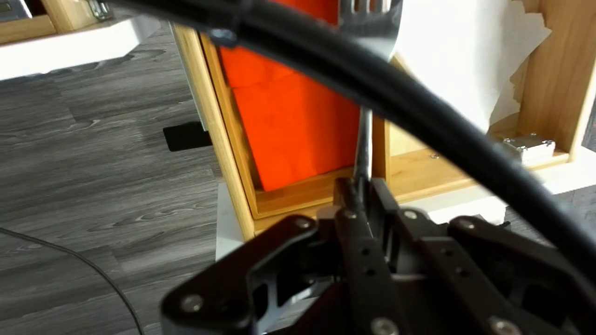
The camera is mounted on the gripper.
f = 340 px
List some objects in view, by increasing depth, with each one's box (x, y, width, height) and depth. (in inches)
1. wooden drawer: [0, 0, 98, 44]; 9.1 in
2. torn white paper: [397, 0, 153, 132]; 14.8 in
3. red-orange sheet: [221, 0, 138, 191]; 14.9 in
4. wooden drawer: [174, 0, 422, 239]; 14.9 in
5. black flat rectangle: [163, 121, 49, 31]; 43.7 in

